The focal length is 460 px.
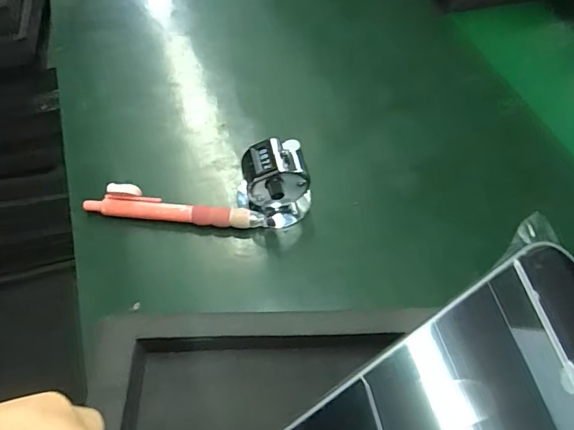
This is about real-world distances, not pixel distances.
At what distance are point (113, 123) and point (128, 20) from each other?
15.0 centimetres

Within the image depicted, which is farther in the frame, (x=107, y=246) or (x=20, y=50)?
(x=20, y=50)

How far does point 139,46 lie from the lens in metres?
0.45

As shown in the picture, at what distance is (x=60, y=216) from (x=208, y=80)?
52.3cm

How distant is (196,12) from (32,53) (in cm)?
25.2

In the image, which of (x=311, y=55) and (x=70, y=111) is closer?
(x=70, y=111)

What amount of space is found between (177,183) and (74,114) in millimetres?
117

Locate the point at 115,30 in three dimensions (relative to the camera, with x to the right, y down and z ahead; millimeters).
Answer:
(-174, -187, 464)

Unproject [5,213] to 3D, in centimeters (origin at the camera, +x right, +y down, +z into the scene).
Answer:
(-47.5, -0.2, 77.3)

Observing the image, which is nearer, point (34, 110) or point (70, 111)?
point (70, 111)

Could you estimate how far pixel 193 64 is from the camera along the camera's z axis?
0.42m

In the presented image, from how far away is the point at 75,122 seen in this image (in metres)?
0.38

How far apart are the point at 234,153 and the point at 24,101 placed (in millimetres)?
437

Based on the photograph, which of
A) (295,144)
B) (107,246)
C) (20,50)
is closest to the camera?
(295,144)

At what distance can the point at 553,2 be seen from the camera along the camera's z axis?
569mm

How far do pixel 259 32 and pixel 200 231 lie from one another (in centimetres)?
24.9

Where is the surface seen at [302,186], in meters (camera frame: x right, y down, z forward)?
(0.011, -0.020, 0.316)

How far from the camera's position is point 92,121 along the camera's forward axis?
383 millimetres

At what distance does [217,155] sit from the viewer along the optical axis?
14.39 inches

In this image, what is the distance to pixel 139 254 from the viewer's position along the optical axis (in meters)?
0.34

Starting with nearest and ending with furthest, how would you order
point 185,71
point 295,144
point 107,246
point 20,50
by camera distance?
point 295,144 < point 107,246 < point 185,71 < point 20,50

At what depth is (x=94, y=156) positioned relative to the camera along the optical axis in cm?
36.2

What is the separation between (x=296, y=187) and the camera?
31.6 centimetres
